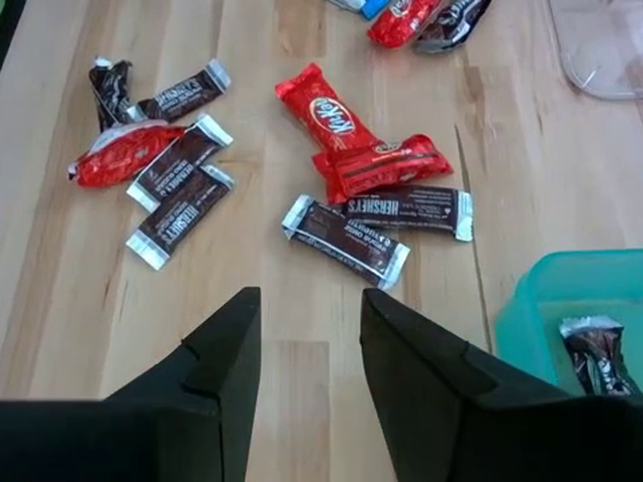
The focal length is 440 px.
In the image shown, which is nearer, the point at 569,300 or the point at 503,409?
the point at 503,409

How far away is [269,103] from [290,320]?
16.1 centimetres

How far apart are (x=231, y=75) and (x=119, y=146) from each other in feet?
0.337

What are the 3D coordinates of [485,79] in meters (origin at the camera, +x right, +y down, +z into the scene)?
(0.116, -0.115, 0.320)

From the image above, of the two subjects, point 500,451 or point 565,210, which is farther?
point 565,210

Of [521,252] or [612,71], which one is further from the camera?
[612,71]

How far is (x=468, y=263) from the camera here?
26.8 centimetres

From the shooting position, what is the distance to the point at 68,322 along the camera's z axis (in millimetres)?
256

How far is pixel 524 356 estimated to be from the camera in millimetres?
209

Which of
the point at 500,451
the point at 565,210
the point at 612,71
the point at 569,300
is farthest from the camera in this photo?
the point at 612,71

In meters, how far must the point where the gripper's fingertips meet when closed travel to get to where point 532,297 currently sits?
0.129

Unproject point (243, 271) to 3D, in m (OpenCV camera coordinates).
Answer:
(-0.049, 0.019, 0.268)

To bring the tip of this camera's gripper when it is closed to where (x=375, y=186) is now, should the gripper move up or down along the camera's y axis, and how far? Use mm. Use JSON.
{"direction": "up", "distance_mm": 52}

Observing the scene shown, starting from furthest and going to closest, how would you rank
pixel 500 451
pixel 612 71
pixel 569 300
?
pixel 612 71 > pixel 569 300 > pixel 500 451

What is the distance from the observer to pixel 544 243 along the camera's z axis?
27.3cm

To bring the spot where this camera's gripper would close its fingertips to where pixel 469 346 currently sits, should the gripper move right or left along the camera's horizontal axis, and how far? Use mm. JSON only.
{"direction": "right", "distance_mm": 26}

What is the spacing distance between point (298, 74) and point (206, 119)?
0.079 metres

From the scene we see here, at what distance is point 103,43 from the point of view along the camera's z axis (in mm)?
345

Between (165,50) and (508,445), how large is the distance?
14.50 inches

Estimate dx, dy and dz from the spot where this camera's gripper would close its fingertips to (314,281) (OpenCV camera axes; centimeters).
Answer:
(-0.5, 0.7, 15.5)

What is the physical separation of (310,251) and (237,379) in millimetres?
204

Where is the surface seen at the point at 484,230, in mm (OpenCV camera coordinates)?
(99, -6, 276)

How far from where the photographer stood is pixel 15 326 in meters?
0.255

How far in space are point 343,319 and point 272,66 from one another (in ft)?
0.657

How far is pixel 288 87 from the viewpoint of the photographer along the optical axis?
30.4 centimetres

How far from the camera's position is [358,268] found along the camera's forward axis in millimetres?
260

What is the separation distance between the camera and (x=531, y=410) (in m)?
0.051
